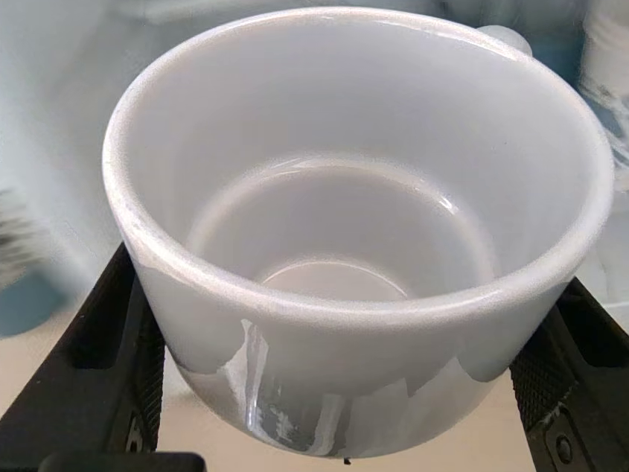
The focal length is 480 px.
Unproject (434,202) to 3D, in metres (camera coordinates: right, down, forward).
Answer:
(0.029, -0.008, 0.121)

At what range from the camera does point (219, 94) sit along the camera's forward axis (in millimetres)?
103

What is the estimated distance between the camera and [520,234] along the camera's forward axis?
0.324ft

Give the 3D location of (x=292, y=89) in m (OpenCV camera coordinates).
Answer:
(-0.005, -0.033, 0.111)

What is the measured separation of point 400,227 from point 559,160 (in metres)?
0.046

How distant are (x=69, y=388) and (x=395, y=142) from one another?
3.44 inches

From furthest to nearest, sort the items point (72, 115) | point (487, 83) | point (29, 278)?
point (29, 278) > point (72, 115) > point (487, 83)

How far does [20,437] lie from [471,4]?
309 mm

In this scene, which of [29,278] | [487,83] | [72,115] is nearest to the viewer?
[487,83]

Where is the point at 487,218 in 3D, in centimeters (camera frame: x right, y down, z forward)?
(3.9, -0.4, 11.0)

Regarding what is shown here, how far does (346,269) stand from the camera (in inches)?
5.16

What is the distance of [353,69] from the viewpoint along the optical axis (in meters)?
0.109

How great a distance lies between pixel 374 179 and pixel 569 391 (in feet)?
0.220

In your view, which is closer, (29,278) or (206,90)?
(206,90)

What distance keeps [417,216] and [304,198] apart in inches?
1.14

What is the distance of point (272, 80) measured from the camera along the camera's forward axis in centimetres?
10.8

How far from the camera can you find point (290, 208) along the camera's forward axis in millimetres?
126

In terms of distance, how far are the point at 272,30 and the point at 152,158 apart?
3.9 centimetres

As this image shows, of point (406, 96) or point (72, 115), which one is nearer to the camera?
point (406, 96)

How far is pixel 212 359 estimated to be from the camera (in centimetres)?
7.2

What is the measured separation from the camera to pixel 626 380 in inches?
2.87

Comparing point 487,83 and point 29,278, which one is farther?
point 29,278

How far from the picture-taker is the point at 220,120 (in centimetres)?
10.6
